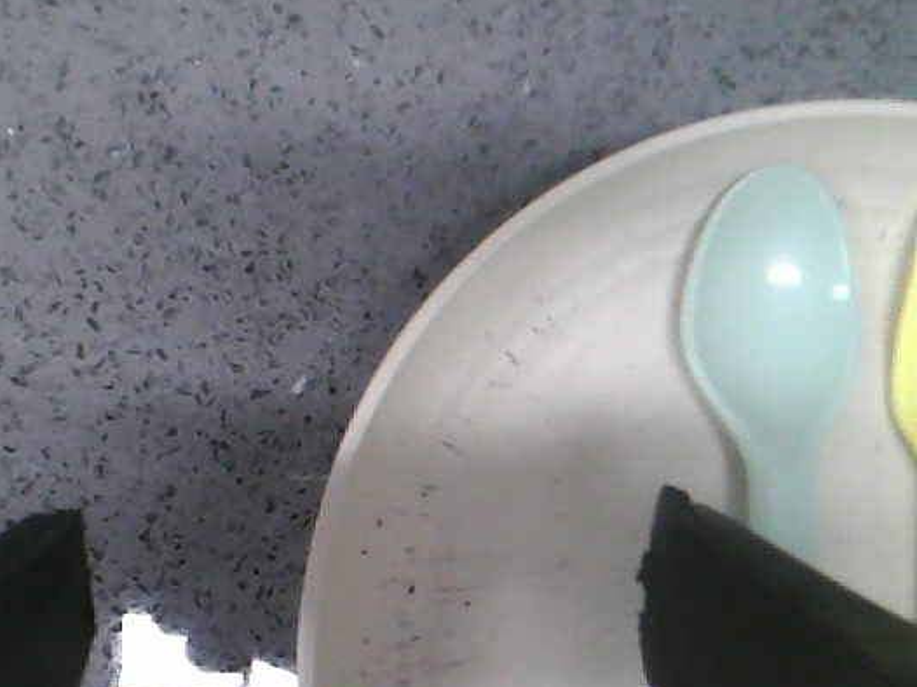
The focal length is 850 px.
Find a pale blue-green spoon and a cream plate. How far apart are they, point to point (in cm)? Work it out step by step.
Pale blue-green spoon: pixel (767, 312), depth ≈ 16.6 cm
Cream plate: pixel (473, 684), depth ≈ 17.0 cm
Gap in the image plane ≈ 9.2 cm
Depth gap = 17.0 − 16.6 = 0.4 cm
Distance = √(gap in the image plane² + depth gap²) = √(9.2² + 0.4²) = 9.2 cm
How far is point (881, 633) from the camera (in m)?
0.076
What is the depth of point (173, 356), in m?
0.179
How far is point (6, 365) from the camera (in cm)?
18.1
